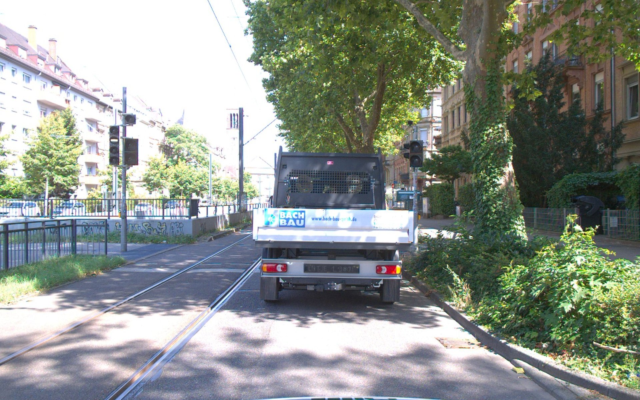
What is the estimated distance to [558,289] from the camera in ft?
17.4

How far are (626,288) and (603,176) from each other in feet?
59.1

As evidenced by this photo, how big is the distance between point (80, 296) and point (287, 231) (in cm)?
389

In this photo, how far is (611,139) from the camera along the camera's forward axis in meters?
24.5

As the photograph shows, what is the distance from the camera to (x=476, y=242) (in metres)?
9.62

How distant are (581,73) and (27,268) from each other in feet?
98.2

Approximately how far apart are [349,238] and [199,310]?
7.77 ft

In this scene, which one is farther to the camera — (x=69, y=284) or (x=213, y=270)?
(x=213, y=270)

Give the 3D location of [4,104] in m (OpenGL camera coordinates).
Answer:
(-32.58, 8.95, -54.63)

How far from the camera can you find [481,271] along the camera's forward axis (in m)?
8.12

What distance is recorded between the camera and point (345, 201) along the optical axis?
9237mm

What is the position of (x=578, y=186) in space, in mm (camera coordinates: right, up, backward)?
(9796, 376, -20837)

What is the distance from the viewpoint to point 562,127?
2413 centimetres

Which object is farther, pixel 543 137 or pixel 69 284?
pixel 543 137

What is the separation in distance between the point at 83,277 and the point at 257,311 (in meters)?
4.62

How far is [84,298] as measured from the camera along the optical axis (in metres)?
8.24

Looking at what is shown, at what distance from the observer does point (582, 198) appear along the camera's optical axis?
20.7m

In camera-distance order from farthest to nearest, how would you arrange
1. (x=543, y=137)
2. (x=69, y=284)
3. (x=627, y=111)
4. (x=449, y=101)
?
(x=449, y=101), (x=627, y=111), (x=543, y=137), (x=69, y=284)

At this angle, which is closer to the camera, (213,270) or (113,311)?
(113,311)

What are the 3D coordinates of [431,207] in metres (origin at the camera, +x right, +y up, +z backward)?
(8.02, -0.77, -40.61)

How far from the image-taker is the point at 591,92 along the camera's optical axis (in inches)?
1172

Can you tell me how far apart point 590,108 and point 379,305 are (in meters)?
26.7

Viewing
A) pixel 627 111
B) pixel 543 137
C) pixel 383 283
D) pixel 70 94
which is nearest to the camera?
pixel 383 283
